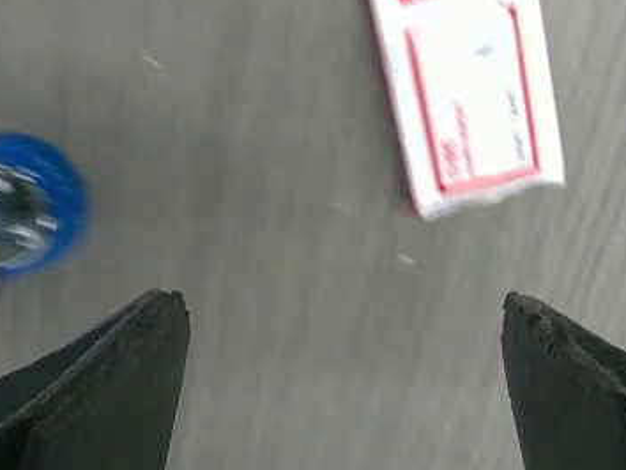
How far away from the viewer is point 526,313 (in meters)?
0.128

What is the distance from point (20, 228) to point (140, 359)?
8.4 cm

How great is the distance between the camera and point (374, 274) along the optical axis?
0.649 ft

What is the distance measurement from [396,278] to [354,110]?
0.050 m

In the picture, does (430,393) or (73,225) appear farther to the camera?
(430,393)

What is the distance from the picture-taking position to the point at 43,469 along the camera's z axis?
83 millimetres

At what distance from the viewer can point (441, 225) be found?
0.192 metres

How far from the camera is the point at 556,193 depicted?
7.40 inches

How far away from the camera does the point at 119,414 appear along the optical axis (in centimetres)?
10.8

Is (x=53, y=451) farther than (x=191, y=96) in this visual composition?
No

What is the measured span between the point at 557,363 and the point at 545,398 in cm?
1.0

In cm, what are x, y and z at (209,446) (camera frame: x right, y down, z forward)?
(-3.2, 6.6, 22.1)

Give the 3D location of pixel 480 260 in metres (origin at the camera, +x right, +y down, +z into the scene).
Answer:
(0.048, 0.007, 0.196)

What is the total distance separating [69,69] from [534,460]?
14.3 cm

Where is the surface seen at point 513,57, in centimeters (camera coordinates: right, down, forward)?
(4.9, -4.3, 16.4)

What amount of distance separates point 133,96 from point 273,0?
4.4 cm

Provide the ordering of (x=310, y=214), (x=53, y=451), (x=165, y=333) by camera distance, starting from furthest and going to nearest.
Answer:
(x=310, y=214) → (x=165, y=333) → (x=53, y=451)

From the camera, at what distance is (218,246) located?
7.72 inches

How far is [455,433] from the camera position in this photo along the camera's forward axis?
8.54 inches

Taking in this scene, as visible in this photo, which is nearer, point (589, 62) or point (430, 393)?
point (589, 62)

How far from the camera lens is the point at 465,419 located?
0.705ft

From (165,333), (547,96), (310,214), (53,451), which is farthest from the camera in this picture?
(310,214)

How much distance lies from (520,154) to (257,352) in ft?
0.312
